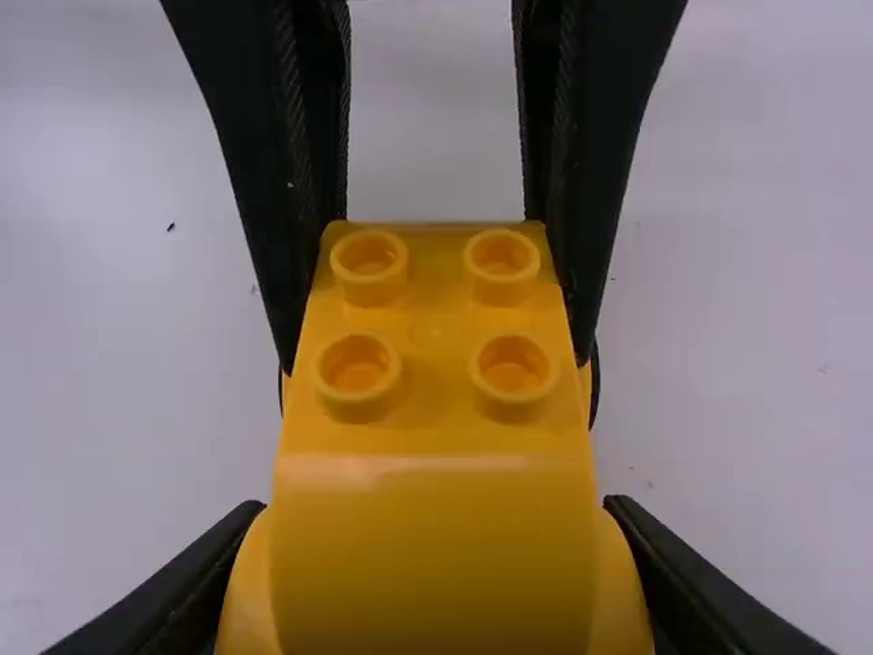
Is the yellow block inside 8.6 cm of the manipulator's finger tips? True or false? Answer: true
